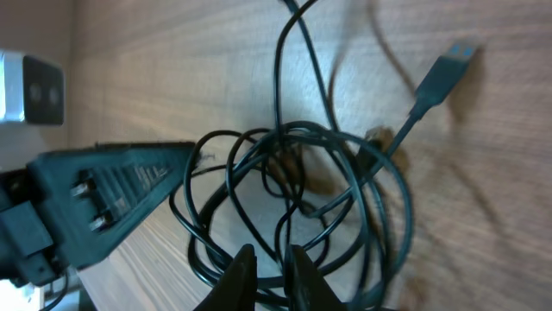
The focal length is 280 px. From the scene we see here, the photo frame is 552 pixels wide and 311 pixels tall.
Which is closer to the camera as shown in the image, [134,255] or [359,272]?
[359,272]

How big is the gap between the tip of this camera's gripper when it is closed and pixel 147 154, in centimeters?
11.0

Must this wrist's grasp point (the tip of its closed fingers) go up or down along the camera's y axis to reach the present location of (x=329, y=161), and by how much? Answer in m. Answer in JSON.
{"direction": "up", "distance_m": 0.030}

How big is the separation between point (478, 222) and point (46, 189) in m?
0.230

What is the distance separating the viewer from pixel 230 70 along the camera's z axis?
27.5 centimetres

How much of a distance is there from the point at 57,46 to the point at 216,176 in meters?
0.636

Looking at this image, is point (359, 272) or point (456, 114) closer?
point (456, 114)

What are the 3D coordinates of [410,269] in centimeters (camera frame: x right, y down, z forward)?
(8.2, 6.9, 16.7)

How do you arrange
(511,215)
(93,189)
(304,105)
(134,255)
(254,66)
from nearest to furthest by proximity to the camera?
(511,215) → (93,189) → (304,105) → (254,66) → (134,255)

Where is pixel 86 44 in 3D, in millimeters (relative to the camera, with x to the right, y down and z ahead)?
(-399, -236, 592)

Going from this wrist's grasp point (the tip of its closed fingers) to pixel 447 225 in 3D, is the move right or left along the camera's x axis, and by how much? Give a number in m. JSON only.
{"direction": "right", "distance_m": 0.097}

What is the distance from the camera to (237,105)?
26.9cm

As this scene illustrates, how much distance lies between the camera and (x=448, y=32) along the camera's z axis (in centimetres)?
15.1

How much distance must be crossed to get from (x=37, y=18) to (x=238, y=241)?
28.13 inches

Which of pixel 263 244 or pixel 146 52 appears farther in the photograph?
pixel 146 52

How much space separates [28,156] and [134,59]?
1.486 feet

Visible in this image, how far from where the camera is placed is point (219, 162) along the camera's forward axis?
289 mm

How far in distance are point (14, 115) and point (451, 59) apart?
24.4cm

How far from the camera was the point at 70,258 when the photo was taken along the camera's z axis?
0.503 feet

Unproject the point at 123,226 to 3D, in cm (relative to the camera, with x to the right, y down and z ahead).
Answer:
(-8.8, 4.2, 16.3)

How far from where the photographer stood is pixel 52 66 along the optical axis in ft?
0.611

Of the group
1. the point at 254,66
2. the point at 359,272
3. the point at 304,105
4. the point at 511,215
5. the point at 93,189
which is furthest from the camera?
the point at 254,66

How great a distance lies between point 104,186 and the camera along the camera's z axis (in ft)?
0.523

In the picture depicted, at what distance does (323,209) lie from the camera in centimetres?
19.0

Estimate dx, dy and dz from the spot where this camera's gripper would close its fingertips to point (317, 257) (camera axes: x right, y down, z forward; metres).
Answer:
(0.034, 0.043, 0.115)

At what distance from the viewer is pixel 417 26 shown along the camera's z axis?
0.162 metres

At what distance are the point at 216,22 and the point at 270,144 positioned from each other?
159 mm
